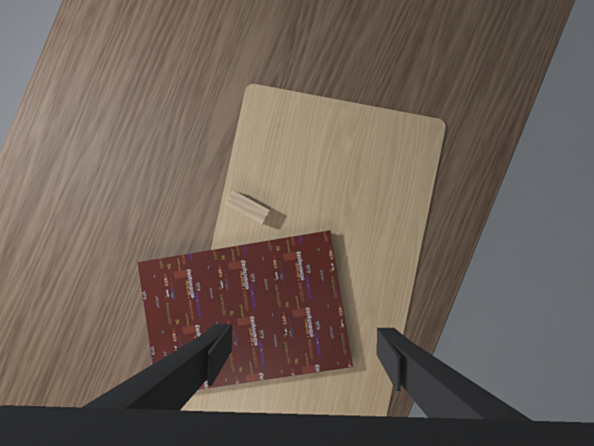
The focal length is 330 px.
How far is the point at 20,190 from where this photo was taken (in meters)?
0.390

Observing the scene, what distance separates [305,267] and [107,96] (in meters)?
0.307

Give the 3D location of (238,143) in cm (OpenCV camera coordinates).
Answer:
(-6.6, -9.1, 37.6)

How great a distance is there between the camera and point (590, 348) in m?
1.094

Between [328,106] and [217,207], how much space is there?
0.558 feet

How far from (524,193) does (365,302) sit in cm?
104.5

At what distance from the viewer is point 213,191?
378mm

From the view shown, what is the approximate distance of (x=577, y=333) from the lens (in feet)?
3.602

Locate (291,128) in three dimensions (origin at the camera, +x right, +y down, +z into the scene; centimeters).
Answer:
(-0.6, -10.7, 37.3)

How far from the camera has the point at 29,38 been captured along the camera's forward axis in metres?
1.224

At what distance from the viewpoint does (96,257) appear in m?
0.383

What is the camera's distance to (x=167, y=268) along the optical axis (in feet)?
1.200

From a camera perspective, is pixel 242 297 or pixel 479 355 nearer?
pixel 242 297

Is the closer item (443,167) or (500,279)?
(443,167)

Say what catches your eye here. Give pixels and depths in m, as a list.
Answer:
- block [248,207]: 0.360 m
- book [259,302]: 0.360 m

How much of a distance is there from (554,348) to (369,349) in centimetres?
111.0

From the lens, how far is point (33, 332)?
38.4 centimetres

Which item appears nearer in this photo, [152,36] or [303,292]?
[303,292]
